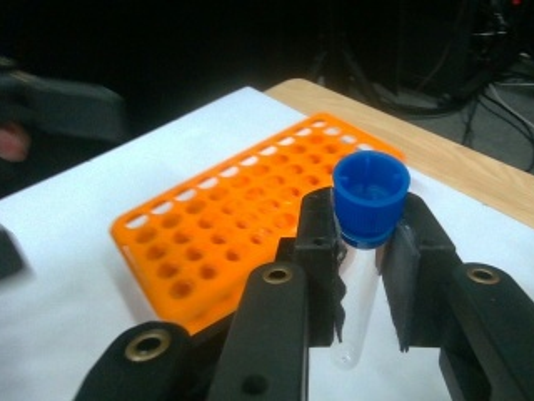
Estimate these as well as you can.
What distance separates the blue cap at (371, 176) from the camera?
7.2 cm
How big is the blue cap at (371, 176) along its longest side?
2.0 cm
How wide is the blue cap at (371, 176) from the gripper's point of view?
1.3 cm
